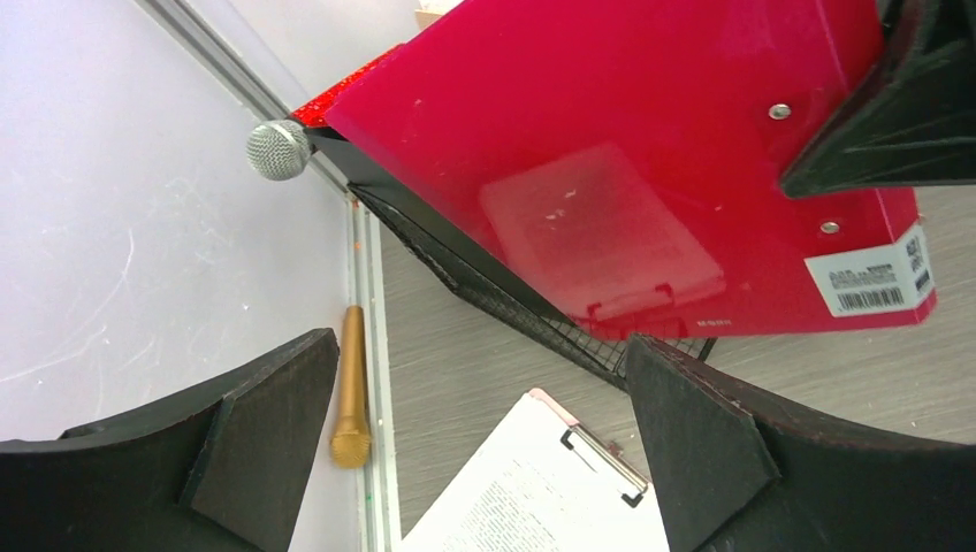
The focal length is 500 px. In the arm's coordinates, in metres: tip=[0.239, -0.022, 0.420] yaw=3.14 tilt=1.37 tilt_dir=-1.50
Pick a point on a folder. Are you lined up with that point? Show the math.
Folder: pixel (622, 151)
Where the gripper would land, going straight down: (623, 477)
Offset right in the picture ≈ 0.050 m
Offset up in the picture ≈ 0.125 m
Picture right, in the arm's axes = (cos(yaw), sin(yaw)) = (cos(3.14), sin(3.14)) = (-1.000, 0.002)
Picture up, in the arm's axes = (-sin(yaw), cos(yaw)) = (-0.002, -1.000)
Move = offset right · picture right + offset up · picture up = 0.050 · (-1.000, 0.002) + 0.125 · (-0.002, -1.000) = (-0.050, -0.125) m
Goal = tip + move = (0.239, -0.022) + (-0.050, -0.125) = (0.189, -0.147) m
Length of the move = √((-0.050)² + (-0.125)²) = 0.135 m
Lined up (within 0.02 m)? 0.135 ≥ 0.02, so no
